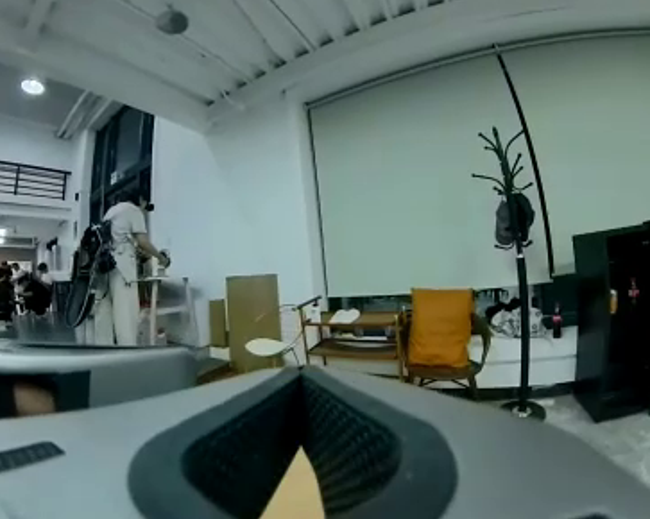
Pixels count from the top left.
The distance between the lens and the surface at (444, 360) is 5.0 ft.
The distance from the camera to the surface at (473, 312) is 5.4 ft.
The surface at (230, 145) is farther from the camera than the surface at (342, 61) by 2.2 ft.
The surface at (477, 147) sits 5.9 ft from the camera.
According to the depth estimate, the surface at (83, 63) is 4.3 ft from the camera.
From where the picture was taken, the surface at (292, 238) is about 7.5 ft away.
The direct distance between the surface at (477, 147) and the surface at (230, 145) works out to 7.5 ft.
